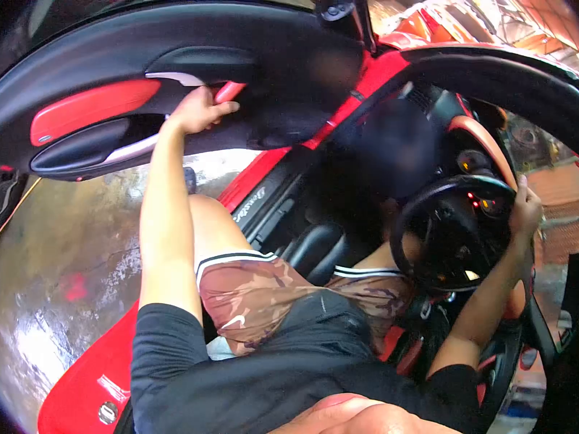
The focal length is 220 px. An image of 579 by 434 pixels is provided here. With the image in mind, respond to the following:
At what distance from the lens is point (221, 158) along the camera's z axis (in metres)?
1.447

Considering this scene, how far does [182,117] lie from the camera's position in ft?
1.061

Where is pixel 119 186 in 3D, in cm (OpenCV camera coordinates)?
(-81.0, -14.8, 82.5)

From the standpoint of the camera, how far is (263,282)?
47.8cm

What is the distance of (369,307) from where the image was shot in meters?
0.528

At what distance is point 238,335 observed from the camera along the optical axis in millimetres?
409

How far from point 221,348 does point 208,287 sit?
13.7 centimetres

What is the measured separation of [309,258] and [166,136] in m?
0.519

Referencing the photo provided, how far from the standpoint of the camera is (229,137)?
54.3cm

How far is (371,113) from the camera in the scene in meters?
0.629

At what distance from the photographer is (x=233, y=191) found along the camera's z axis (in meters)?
0.757

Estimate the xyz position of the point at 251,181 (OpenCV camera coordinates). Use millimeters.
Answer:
(-133, -124, 770)

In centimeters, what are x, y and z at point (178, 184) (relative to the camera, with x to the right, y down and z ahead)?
(-17.7, -5.3, 32.1)

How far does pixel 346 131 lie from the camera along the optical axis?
2.499 feet
